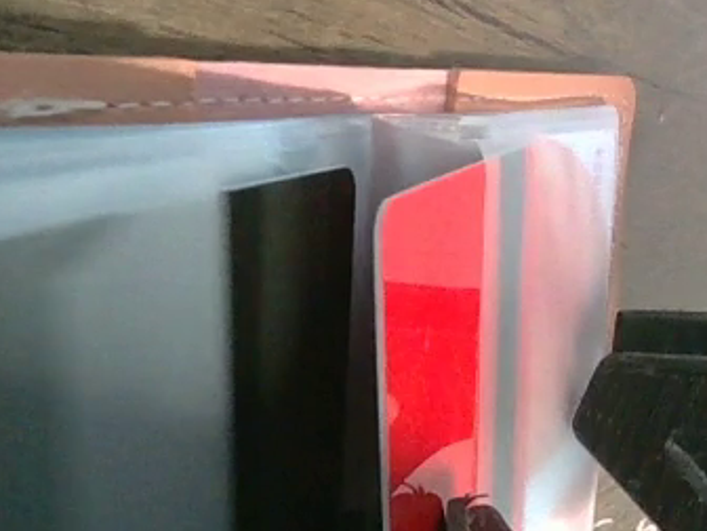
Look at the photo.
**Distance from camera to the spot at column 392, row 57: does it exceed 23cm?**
no

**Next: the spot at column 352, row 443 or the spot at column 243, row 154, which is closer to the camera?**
the spot at column 243, row 154

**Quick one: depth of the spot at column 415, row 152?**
9.6cm

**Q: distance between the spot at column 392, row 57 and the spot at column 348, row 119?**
1.3cm

